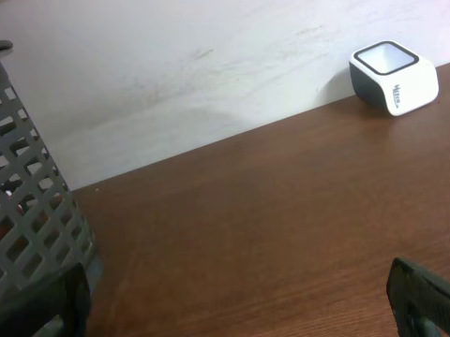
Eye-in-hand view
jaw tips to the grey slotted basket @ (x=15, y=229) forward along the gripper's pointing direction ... 0.159 metres
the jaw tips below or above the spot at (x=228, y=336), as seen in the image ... Above
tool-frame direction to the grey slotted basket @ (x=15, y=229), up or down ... Down
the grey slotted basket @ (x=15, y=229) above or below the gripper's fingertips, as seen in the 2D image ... Above
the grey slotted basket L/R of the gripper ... Left
